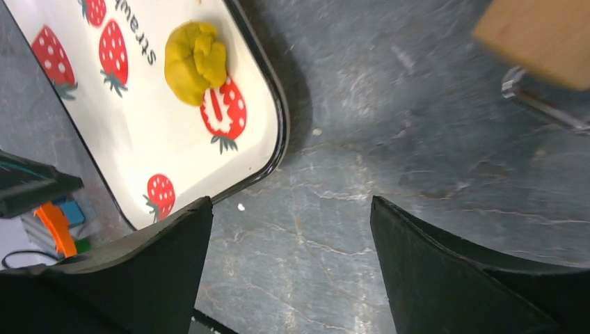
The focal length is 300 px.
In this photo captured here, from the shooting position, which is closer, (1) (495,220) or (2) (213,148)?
(1) (495,220)

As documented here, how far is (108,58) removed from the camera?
0.271 meters

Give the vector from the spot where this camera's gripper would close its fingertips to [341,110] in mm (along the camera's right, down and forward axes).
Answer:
(27, -49, 17)

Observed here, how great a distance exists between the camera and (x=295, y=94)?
7.05 inches

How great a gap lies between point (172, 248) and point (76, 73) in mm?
313

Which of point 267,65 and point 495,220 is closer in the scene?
point 495,220

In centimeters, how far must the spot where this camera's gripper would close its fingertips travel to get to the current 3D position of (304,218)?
5.9

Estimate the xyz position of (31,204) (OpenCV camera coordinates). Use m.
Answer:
(-0.265, 0.036, 0.301)

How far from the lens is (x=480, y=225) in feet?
0.476

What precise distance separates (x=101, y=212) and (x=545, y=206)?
18.19 inches

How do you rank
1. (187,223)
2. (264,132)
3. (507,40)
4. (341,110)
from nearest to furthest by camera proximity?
1. (507,40)
2. (187,223)
3. (341,110)
4. (264,132)

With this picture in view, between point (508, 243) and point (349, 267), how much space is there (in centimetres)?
9.1

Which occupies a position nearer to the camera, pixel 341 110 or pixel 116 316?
pixel 116 316

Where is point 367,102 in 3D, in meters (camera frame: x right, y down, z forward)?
(0.039, -0.034, 0.157)

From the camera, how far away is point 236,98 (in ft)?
0.661

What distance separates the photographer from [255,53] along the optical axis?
0.171m

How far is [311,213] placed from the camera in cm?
20.1

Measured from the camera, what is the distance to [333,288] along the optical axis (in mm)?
212

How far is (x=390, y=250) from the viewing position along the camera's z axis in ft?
0.381

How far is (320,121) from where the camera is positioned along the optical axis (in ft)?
0.574

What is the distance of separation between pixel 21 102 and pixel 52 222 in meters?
0.186

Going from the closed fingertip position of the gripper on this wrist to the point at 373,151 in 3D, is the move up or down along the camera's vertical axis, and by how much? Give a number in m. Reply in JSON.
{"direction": "up", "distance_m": 0.026}

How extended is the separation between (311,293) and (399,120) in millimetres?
145

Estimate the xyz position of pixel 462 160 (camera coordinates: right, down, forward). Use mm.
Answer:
(79, -4, 141)

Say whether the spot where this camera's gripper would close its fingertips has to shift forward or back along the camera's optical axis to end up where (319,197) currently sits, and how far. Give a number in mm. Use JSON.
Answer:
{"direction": "forward", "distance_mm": 44}

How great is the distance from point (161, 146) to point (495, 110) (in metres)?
0.249

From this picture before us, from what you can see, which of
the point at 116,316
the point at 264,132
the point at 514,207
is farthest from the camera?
the point at 264,132
